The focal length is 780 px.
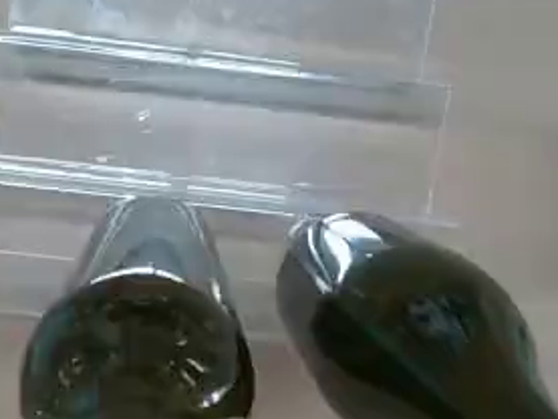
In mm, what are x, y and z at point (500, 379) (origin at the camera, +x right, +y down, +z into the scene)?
(69, 54, 252)

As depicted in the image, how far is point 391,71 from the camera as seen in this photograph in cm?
58.8

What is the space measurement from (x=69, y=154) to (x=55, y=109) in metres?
0.033

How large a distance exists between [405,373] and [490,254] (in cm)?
36.3

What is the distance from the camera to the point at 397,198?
1.965 feet

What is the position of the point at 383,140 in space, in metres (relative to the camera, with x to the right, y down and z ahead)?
(0.075, -0.050, 0.593)

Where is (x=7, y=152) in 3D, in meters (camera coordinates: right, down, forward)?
(-0.198, -0.042, 0.551)

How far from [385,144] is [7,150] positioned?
0.277 m

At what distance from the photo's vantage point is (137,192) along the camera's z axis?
567 millimetres

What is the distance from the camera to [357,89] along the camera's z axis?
58.5 cm

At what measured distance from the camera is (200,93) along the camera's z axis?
568 mm

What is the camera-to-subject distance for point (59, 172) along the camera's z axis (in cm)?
55.8

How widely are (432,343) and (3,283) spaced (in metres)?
0.384

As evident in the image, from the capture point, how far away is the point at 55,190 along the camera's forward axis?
55.7 centimetres

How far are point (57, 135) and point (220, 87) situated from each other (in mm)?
123

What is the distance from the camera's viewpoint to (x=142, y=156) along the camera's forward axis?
0.566 m

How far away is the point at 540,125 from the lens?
60.9 centimetres
